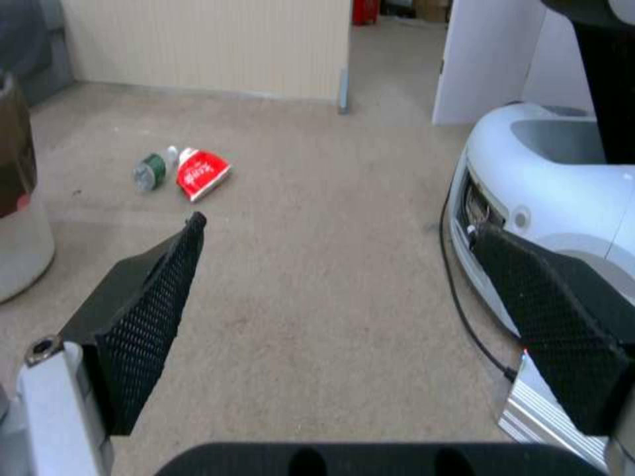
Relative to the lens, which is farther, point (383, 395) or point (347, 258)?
point (347, 258)

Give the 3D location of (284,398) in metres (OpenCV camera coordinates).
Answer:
(-0.055, 0.180, 0.487)

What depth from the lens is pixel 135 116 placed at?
123.5cm

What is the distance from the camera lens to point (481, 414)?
0.486 m

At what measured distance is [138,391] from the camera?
79 millimetres

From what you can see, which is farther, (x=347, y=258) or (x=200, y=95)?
(x=200, y=95)

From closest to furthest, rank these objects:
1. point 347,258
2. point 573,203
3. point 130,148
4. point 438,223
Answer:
point 573,203, point 347,258, point 438,223, point 130,148

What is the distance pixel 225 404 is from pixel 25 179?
1.510 feet

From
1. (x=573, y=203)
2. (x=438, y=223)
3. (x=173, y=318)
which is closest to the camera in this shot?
(x=173, y=318)

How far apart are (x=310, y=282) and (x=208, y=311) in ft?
0.655

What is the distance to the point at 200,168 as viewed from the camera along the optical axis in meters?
0.888

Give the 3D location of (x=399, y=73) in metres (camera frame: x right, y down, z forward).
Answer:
(0.475, -0.753, 1.975)

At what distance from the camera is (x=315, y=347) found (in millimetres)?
556

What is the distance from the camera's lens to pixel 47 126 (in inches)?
43.94

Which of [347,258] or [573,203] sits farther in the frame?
[347,258]

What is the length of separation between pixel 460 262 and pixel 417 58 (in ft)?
6.322

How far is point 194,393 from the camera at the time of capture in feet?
1.593

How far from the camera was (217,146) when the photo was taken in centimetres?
109.1

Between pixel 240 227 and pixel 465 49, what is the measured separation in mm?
1045

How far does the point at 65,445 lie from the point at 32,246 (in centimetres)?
74.3

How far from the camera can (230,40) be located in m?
1.400

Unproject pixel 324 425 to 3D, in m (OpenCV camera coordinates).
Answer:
(0.005, 0.199, 0.463)

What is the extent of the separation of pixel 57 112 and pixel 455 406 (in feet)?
4.918
